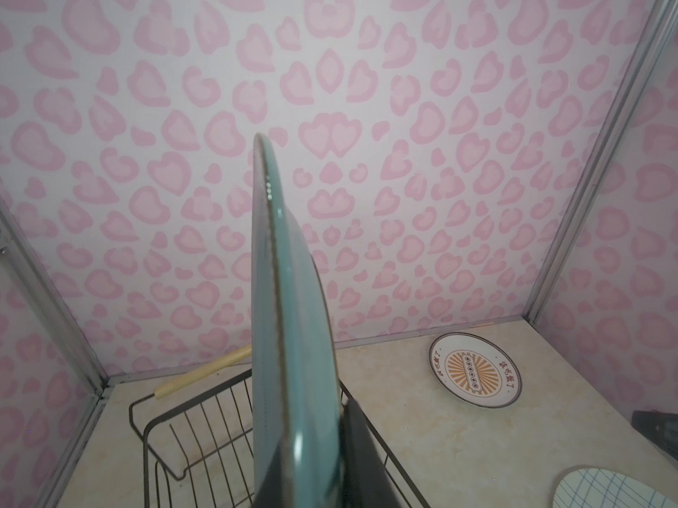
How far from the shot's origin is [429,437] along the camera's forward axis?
0.58m

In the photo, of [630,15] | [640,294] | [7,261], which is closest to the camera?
[7,261]

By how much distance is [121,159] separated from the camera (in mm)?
482

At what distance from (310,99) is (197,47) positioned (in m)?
0.19

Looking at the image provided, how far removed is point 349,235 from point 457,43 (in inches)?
15.29

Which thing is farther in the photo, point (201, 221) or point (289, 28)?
point (201, 221)

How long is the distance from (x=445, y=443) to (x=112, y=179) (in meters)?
0.79

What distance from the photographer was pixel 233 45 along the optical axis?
44.9 cm

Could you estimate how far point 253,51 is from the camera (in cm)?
45.9

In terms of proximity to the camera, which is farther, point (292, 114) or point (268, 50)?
point (292, 114)

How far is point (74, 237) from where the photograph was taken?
0.52m

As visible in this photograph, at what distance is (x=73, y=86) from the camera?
1.382 ft

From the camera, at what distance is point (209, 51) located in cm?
44.6

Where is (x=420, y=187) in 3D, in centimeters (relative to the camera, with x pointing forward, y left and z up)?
(63.5, -17.8, 13.6)

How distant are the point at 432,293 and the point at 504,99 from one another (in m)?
0.45

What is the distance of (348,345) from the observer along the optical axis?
2.532ft

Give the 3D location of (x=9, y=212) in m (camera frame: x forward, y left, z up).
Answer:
(0.471, 0.587, 0.069)
